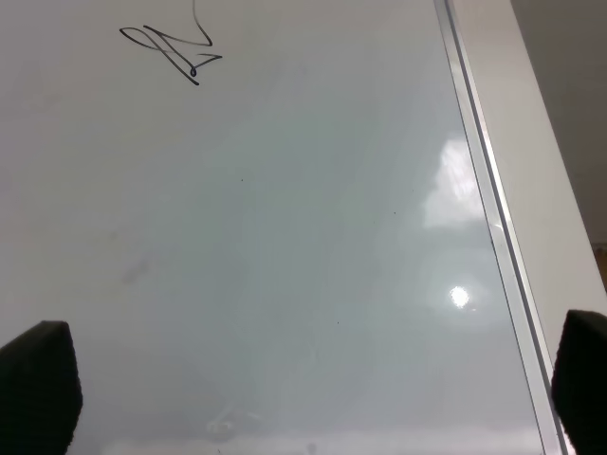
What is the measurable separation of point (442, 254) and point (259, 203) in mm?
144

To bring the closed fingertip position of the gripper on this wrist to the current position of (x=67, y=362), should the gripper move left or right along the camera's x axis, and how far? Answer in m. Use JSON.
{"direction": "left", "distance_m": 0.047}

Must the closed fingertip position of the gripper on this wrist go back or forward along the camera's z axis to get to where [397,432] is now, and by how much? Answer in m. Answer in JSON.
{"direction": "forward", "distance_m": 0.234}

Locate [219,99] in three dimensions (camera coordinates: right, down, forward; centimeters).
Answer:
(-7.2, -11.5, 50.0)

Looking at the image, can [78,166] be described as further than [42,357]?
Yes

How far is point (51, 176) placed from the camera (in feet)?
1.446

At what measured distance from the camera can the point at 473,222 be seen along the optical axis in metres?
0.448

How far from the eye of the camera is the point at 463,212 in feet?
1.484

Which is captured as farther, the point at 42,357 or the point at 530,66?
the point at 530,66

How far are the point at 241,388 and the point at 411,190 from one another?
20.8 centimetres

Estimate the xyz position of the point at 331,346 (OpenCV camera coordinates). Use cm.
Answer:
(2.0, 7.7, 38.1)

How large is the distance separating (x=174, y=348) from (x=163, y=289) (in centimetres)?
4.4

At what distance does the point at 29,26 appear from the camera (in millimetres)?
535

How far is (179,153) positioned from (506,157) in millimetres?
279

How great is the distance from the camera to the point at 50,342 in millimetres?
106

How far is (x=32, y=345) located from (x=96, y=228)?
1.084ft

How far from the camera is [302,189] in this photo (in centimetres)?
45.2

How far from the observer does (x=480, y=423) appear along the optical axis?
360 mm

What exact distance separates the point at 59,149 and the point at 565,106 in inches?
27.52

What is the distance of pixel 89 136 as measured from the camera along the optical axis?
0.465 m

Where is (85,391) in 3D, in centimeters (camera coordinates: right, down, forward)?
(-4.1, 3.0, 11.0)

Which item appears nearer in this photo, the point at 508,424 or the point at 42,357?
the point at 42,357

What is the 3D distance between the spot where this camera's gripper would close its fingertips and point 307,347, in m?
0.264

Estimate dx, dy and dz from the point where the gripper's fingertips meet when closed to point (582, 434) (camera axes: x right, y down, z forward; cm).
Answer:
(4.6, 0.6, -1.5)

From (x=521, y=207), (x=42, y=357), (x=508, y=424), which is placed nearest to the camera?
(x=42, y=357)

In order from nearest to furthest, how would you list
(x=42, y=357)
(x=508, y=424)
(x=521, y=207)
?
(x=42, y=357)
(x=508, y=424)
(x=521, y=207)

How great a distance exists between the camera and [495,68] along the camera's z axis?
56.5 centimetres
